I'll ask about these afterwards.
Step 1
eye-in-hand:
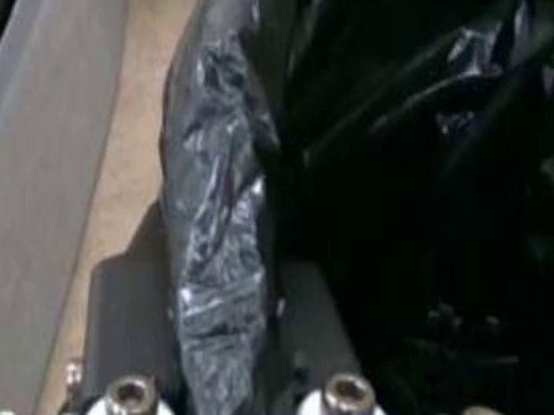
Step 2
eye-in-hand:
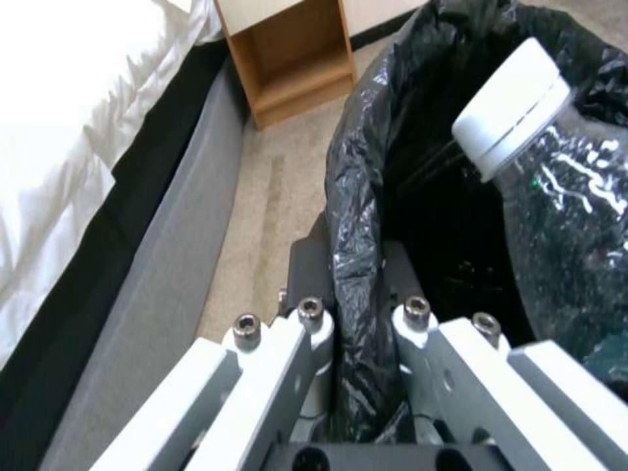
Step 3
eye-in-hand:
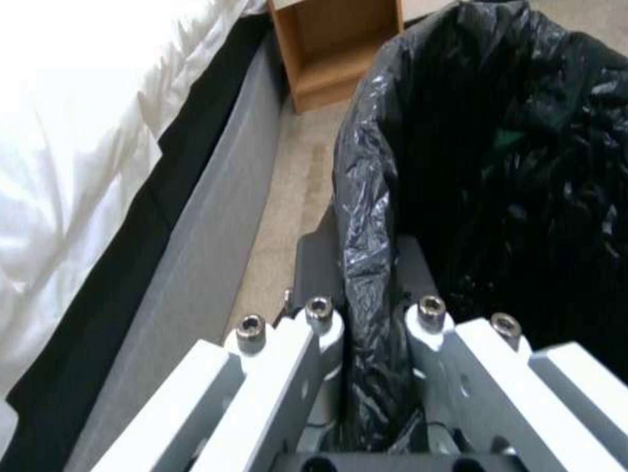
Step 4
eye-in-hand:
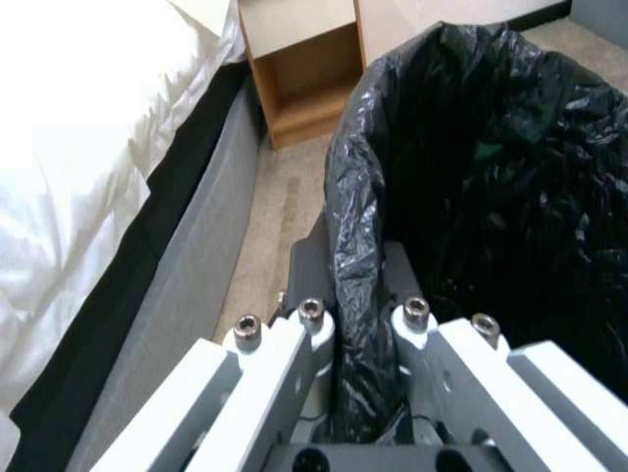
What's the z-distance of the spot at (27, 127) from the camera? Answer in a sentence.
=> Judging by eye, the spot at (27, 127) is 14.5 inches from the camera.
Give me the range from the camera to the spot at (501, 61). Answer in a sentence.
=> The distance from the camera to the spot at (501, 61) is 6.5 inches.
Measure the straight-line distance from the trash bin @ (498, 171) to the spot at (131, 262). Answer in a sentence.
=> Measured in 3D, the distance from the trash bin @ (498, 171) to the spot at (131, 262) is 22.7 inches.
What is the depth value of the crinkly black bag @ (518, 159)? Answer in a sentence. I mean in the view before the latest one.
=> Judging by eye, the crinkly black bag @ (518, 159) is 7.1 inches from the camera.
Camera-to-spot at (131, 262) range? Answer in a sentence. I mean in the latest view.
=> Measured from the camera, the spot at (131, 262) is 22.3 inches away.
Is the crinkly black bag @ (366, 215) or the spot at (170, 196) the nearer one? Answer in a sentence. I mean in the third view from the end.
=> Between the crinkly black bag @ (366, 215) and the spot at (170, 196), the one more in the foreground is the crinkly black bag @ (366, 215).
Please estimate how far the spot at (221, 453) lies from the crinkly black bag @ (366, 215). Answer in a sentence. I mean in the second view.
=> distance from the spot at (221, 453) to the crinkly black bag @ (366, 215) is roughly 2.7 inches
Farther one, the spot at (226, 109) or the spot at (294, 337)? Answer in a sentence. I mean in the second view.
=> Out of the spot at (226, 109) and the spot at (294, 337), the one further from the camera is the spot at (226, 109).
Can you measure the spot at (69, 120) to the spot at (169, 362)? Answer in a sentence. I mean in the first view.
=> The spot at (169, 362) lies at a distance from the spot at (69, 120) of about 28.7 inches.
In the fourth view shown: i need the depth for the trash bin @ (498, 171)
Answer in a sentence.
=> The trash bin @ (498, 171) lies at roughly 7.4 inches from the camera.
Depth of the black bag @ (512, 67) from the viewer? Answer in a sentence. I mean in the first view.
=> Seen from the camera, the black bag @ (512, 67) lies at a depth of 7.5 inches.
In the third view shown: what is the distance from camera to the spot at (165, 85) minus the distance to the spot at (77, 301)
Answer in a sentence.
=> Measured from the camera, the spot at (165, 85) sits behind the spot at (77, 301) by 5.4 inches.
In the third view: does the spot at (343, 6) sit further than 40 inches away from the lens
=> yes
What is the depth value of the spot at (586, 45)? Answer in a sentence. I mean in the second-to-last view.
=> The camera is separated from the spot at (586, 45) by 6.3 inches.
